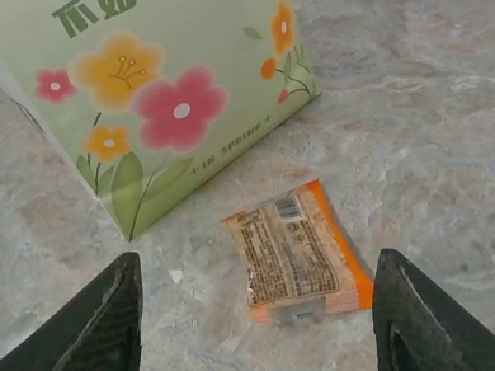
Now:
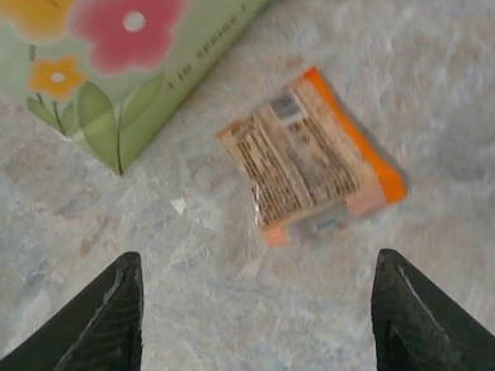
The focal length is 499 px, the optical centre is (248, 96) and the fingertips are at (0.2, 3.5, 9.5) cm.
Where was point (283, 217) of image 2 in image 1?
[270, 300]
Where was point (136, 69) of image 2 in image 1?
[172, 150]
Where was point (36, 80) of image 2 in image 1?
[91, 142]
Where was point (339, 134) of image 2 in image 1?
[329, 239]
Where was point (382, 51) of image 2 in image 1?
[377, 179]
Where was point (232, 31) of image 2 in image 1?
[255, 135]
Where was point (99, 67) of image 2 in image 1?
[144, 142]
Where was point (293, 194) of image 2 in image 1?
[282, 281]
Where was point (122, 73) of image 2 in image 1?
[160, 151]
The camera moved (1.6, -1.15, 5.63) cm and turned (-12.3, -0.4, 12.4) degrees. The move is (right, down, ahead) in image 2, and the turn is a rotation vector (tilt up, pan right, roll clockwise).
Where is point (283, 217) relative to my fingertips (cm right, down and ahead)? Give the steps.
Match in image 1: (270, 300)
Lens distortion: small
Corrected for the turn = (270, 300) rotated by (12.3, 0.4, -12.4) degrees = (302, 175)
Parallax in y = 175 - 217 = -42 px
Pixels from centre = 175 - 96 = 79 px
Depth = (focal length * move down - pixels from centre * move ahead) / parallax = (499 * (-1.15) - 79 * 5.63) / (-42) = (-573.85 - 444.77) / (-42) = -1018.62 / (-42) = 24.3 cm
Right of the camera = (x - centre x) * depth / focal length = (283 - 248) * 24.3 / 499 = 1.7 cm
Down from the camera = (y - centre y) * depth / focal length = (217 - 96) * 24.3 / 499 = 5.9 cm
Offset = (right, down, depth) - fingertips = (1.7, 5.9, 24.3) - (0.2, 3.5, 9.5) = (1.5, 2.4, 14.8) cm
Between the fingers? no
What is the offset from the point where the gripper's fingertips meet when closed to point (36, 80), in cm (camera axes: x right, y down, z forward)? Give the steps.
Match in image 1: (91, 142)
Lens distortion: small
Corrected for the turn = (91, 142) rotated by (12.3, 0.4, -12.4) degrees = (97, 68)
Parallax in x = 97 - 36 = 61 px
Pixels from centre = 97 - 248 = -151 px
Depth = (focal length * move right - pixels from centre * move ahead) / parallax = (499 * 1.6 - (-151) * 5.63) / 61 = (798.4 - (-850.13)) / 61 = 1648.53 / 61 = 27.0 cm
Right of the camera = (x - centre x) * depth / focal length = (36 - 248) * 27.0 / 499 = -11.5 cm
Down from the camera = (y - centre y) * depth / focal length = (80 - 96) * 27.0 / 499 = -0.9 cm
Offset = (right, down, depth) - fingertips = (-11.5, -0.9, 27.0) - (0.2, 3.5, 9.5) = (-11.7, -4.4, 17.5) cm
Between the fingers? no
